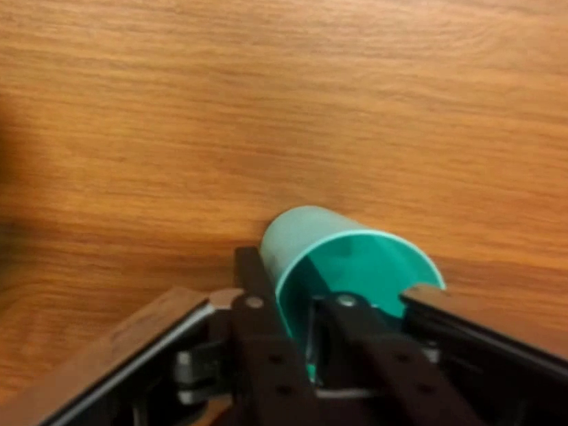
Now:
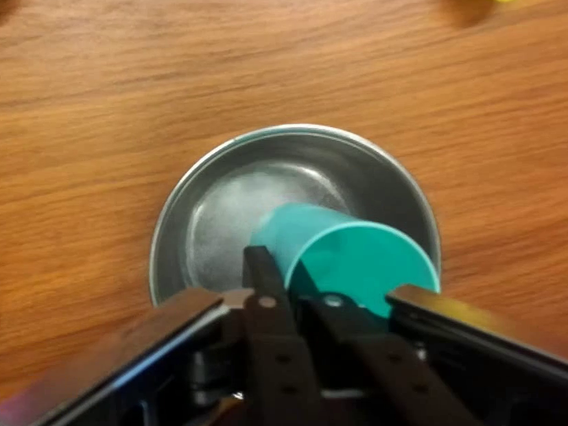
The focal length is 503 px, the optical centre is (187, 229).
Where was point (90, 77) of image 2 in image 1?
out of view
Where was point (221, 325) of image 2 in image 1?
on the gripper
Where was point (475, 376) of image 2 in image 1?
on the gripper
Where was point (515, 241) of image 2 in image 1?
[195, 240]
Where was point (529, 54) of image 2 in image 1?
[257, 19]
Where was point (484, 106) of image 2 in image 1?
[189, 66]
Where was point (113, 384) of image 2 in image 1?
on the gripper
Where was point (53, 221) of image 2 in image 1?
out of view
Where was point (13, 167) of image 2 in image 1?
out of view
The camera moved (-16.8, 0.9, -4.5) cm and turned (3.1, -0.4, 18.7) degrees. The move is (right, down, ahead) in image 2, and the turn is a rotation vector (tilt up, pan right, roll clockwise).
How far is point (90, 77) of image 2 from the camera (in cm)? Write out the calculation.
In image 1: out of view, so can't triangulate
Depth by eye ≈ 24.5 cm
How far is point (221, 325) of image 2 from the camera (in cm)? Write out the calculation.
In image 1: it moves with the camera, so can't triangulate
Depth by eye ≈ 12.3 cm
